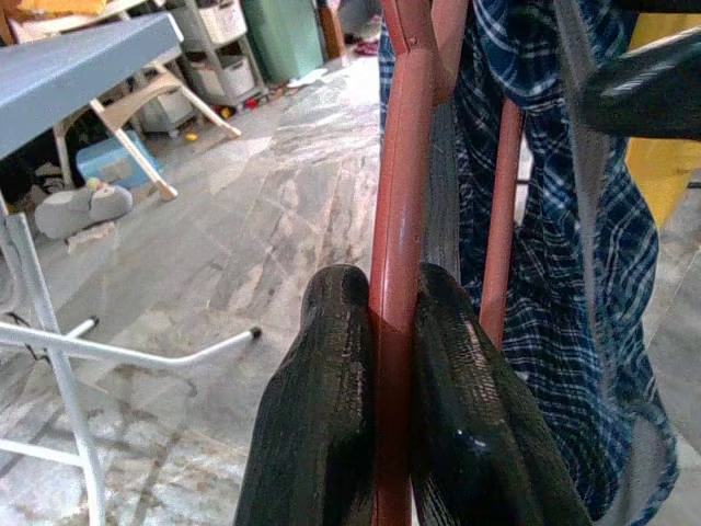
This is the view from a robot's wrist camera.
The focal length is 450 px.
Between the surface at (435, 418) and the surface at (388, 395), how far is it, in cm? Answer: approx 1.4 centimeters
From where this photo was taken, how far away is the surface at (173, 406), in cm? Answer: It's about 103.7 centimeters away.
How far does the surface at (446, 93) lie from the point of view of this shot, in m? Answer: Looks like 0.100 meters.
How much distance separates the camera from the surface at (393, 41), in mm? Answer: Maybe 94 millimeters.
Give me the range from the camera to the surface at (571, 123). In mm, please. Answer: 155 millimeters from the camera.
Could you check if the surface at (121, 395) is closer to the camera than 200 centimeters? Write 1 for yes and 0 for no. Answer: 1
